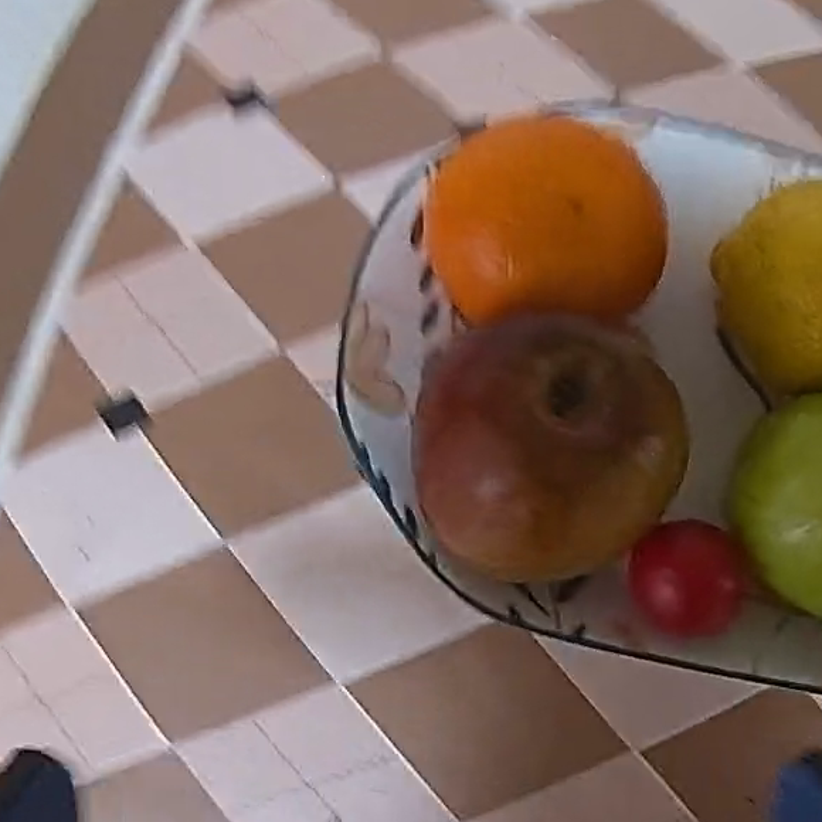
- If a gripper can open just wide enough to grasp the small red tomato seen at x=686, y=567, can it open wide enough to grasp the brownish-red apple?
= no
- A snug case is made for the small red tomato seen at x=686, y=567 and another for the brownish-red apple. Which case should the gripper reach for to store the brownish-red apple, the bigger box or the smaller box?
= the bigger box
- If I tell you to grab whichever is farther right in the image, which do you take, the small red tomato seen at x=686, y=567 or the brownish-red apple?
= the small red tomato
- If the photo were rotated 180 degrees, which side of the brownish-red apple would the small red tomato seen at x=686, y=567 be on, left or right?
= left
